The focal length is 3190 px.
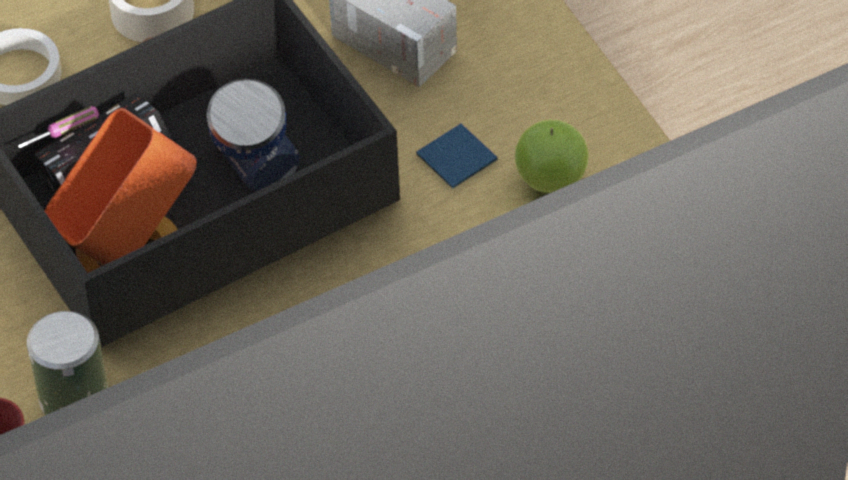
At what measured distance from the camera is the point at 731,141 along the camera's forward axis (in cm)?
292.5

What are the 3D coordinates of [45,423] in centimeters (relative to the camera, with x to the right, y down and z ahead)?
(-32.5, 15.8, 273.8)

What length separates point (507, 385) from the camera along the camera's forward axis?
3.04 metres

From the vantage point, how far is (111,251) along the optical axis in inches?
132.72

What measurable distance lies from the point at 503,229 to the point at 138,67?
801 millimetres

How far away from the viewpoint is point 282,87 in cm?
362.8

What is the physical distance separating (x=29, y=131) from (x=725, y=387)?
0.83 metres

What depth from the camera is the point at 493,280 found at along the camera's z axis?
2.90m

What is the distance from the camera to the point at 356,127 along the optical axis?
3523 mm

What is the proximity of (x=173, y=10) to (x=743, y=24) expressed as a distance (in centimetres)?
146.7

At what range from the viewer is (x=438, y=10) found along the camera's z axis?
3591 millimetres

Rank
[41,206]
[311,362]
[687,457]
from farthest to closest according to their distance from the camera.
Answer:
[41,206]
[687,457]
[311,362]

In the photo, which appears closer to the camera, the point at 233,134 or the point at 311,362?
the point at 311,362

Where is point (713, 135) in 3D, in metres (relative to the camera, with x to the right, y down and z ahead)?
(0.265, -0.095, 2.915)

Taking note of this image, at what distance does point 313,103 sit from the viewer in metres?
3.61

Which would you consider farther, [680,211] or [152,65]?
[152,65]

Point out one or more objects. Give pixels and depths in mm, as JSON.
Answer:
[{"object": "screwdriver", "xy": [69, 124], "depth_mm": 3485}, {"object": "tile", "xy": [456, 155], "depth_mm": 3557}]

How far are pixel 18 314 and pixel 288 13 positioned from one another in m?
0.45
